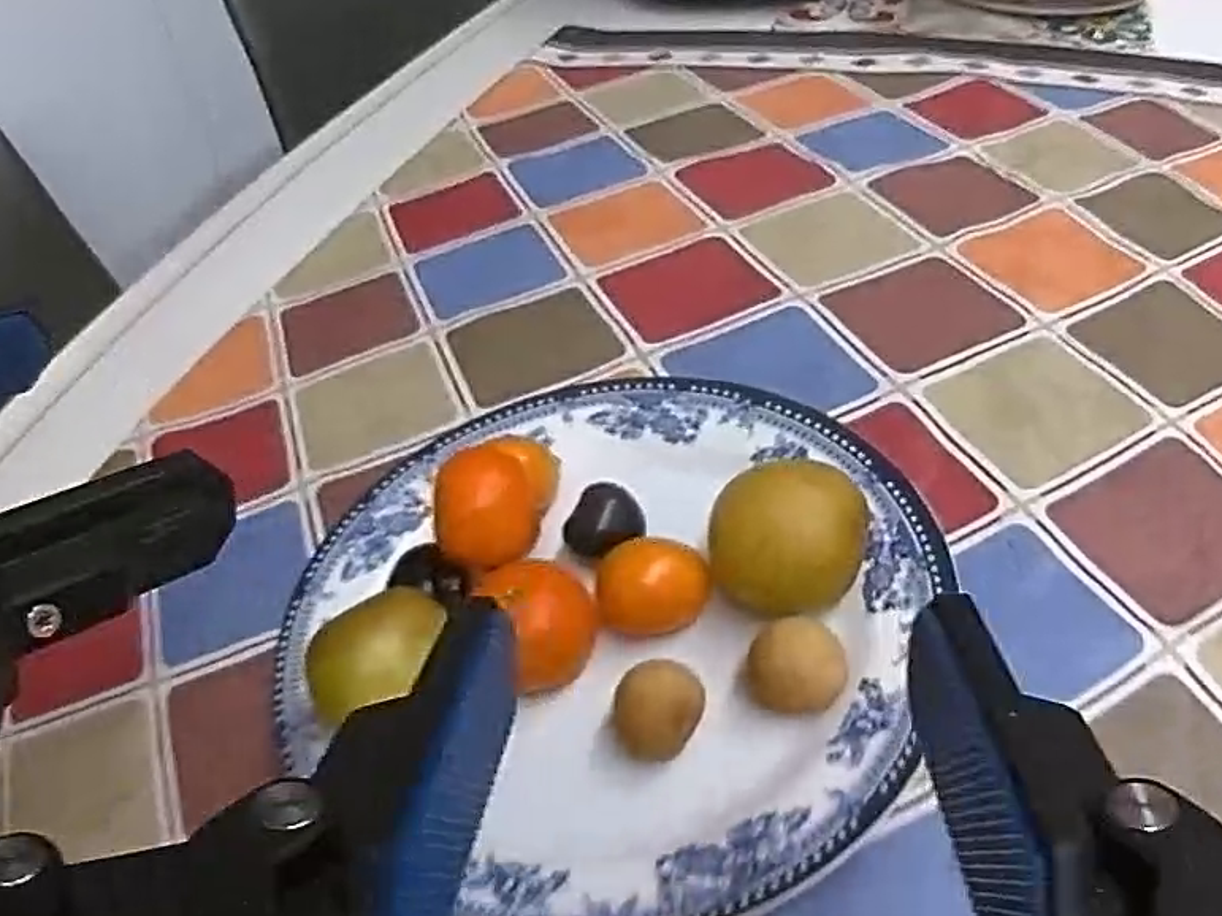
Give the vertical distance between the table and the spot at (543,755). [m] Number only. 0.000
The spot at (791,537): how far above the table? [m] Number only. 0.040
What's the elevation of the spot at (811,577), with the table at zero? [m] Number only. 0.031
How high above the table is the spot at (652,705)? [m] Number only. 0.024
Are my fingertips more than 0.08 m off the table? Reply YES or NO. YES.
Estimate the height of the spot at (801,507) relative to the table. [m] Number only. 0.045
